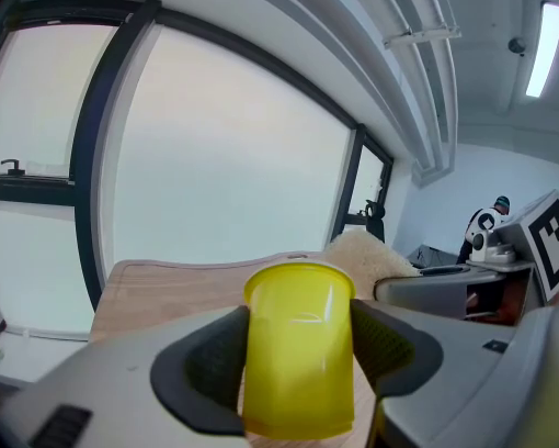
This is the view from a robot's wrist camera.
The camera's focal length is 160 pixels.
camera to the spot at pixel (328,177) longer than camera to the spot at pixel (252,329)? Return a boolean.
true
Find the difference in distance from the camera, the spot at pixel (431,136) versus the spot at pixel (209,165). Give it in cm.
44.9 centimeters
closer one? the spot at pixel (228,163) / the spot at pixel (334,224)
the spot at pixel (228,163)
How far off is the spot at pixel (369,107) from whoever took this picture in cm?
91.9 centimeters
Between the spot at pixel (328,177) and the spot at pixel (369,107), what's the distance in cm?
62.4 centimeters
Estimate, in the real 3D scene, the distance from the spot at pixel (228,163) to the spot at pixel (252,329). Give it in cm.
86.2 centimeters
